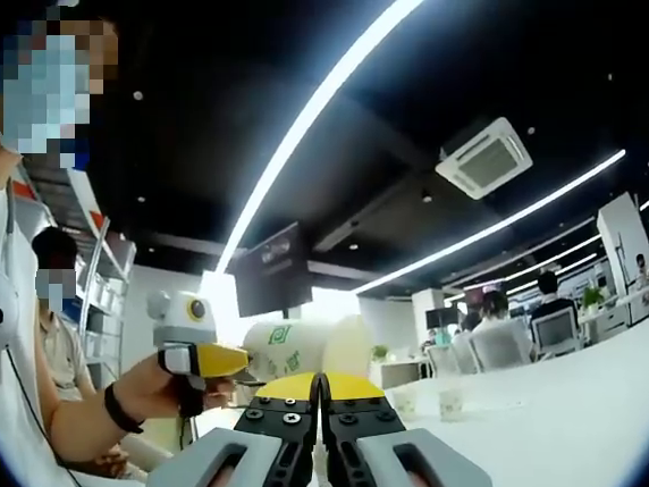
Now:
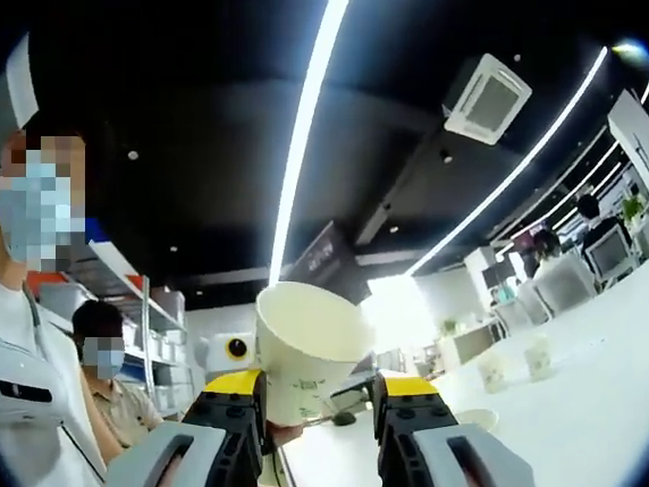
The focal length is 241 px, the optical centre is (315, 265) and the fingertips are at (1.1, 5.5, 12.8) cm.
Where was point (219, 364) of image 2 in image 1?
[179, 321]
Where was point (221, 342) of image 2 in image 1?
[184, 300]
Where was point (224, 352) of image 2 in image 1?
[185, 310]
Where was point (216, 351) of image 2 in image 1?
[177, 307]
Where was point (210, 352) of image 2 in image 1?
[171, 307]
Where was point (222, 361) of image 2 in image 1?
[183, 319]
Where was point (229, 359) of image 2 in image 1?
[190, 318]
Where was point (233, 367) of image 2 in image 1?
[193, 326]
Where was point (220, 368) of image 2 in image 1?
[180, 324]
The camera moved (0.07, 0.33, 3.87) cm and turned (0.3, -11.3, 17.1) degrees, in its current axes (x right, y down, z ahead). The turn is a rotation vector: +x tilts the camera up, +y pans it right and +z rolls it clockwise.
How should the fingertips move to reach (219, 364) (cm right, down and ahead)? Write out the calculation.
Same point in image 1: (179, 321)
Lens distortion: too large to triangulate
Estimated depth ≈ 22.7 cm
Right of the camera ≈ -10.3 cm
Down from the camera ≈ 10.7 cm
From the fingertips = (right, down, depth) − fingertips = (-10.3, 10.7, 22.7) − (1.1, 5.5, 12.8) = (-11.4, 5.2, 9.9) cm
Would the fingertips close on that exact spot? no
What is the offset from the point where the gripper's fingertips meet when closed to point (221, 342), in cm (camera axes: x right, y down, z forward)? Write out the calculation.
Same point in image 1: (184, 300)
Lens distortion: too large to triangulate
Estimated depth ≈ 24.7 cm
Right of the camera ≈ -10.6 cm
Down from the camera ≈ 8.7 cm
From the fingertips = (right, down, depth) − fingertips = (-10.6, 8.7, 24.7) − (1.1, 5.5, 12.8) = (-11.7, 3.2, 11.9) cm
Would the fingertips close on that exact spot? no
